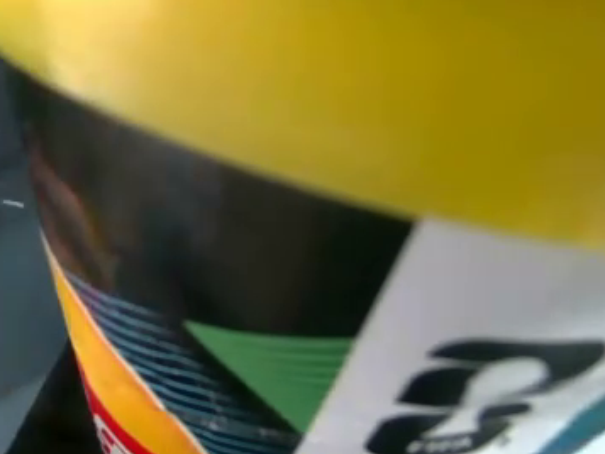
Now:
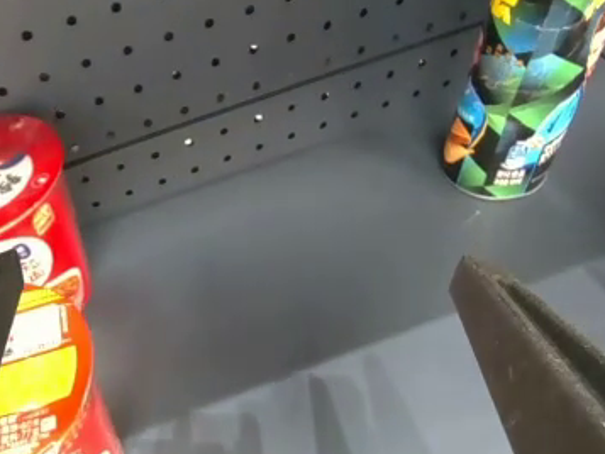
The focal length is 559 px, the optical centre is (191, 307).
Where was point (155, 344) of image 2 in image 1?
out of view
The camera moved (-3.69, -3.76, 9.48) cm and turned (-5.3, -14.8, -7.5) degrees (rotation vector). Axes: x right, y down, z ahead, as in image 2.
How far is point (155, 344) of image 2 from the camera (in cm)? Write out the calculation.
Same point in image 1: out of view, so can't triangulate
Estimated depth ≈ 33.3 cm
